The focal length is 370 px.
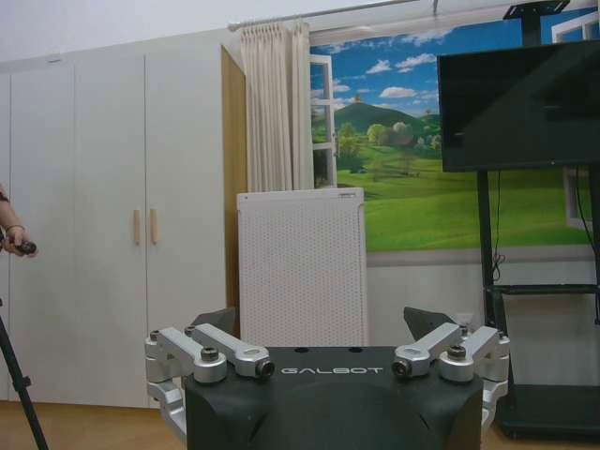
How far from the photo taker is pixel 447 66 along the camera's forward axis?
1720mm

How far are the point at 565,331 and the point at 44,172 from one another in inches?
106.93

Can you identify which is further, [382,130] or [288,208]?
[382,130]

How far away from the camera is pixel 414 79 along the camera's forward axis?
2001mm

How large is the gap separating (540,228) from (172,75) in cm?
196.2

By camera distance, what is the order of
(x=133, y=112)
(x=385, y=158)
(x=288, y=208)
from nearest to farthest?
(x=288, y=208) → (x=133, y=112) → (x=385, y=158)

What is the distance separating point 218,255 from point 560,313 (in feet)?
5.591

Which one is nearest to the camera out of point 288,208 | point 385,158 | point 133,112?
point 288,208

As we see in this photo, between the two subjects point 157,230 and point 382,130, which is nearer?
point 157,230

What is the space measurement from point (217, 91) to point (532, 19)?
162.9 centimetres

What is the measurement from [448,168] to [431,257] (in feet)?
1.637

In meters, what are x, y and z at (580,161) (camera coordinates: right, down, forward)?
(1.248, -0.304, 1.625)

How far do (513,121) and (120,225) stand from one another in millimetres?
1885

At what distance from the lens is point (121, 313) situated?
172.8 centimetres

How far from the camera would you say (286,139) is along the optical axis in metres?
1.976

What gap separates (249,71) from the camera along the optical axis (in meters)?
2.029

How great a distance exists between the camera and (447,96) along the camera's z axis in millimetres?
1713

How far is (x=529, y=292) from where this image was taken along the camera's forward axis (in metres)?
1.576

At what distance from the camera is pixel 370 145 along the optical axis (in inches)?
80.18

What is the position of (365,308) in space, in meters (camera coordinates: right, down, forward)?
(0.270, 0.328, 1.537)

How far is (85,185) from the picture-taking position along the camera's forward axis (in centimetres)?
178.1

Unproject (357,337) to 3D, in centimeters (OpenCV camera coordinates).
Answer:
(23.6, 44.4, 151.7)

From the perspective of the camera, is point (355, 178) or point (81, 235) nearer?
point (81, 235)
